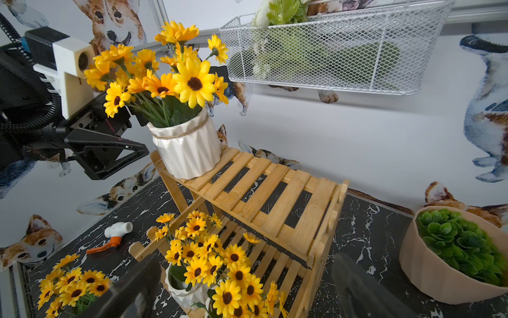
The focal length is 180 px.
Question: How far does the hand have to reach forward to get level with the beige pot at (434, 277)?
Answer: 12.9 centimetres

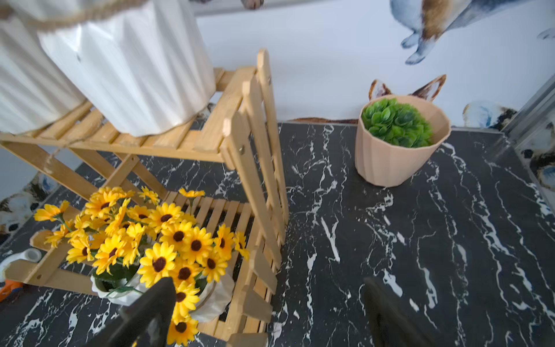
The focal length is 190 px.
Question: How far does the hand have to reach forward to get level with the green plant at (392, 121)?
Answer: 27.8 centimetres

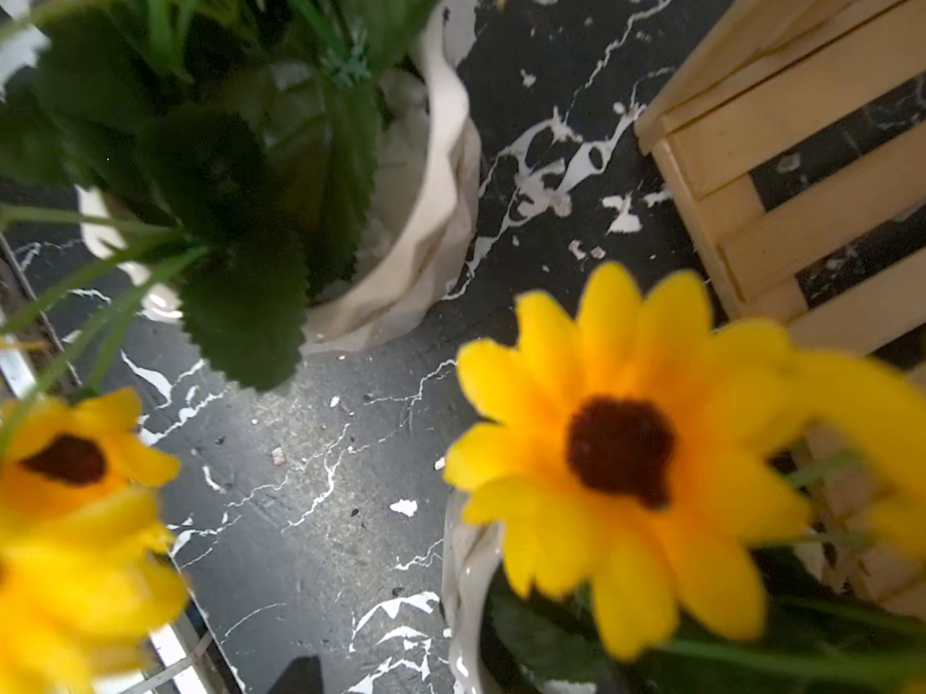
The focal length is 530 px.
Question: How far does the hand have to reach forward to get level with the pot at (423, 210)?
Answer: 4.8 centimetres

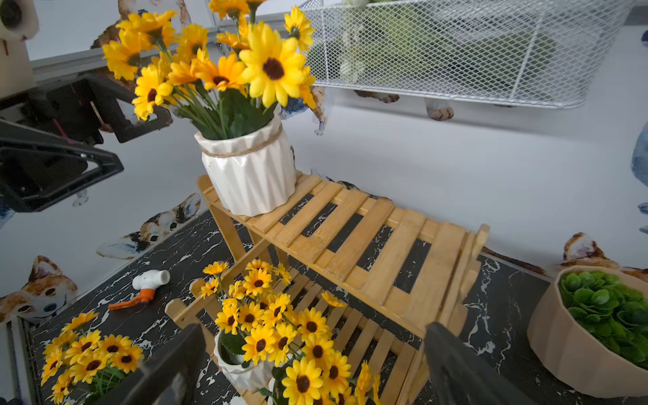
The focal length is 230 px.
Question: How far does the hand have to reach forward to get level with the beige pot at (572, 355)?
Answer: 12.1 centimetres

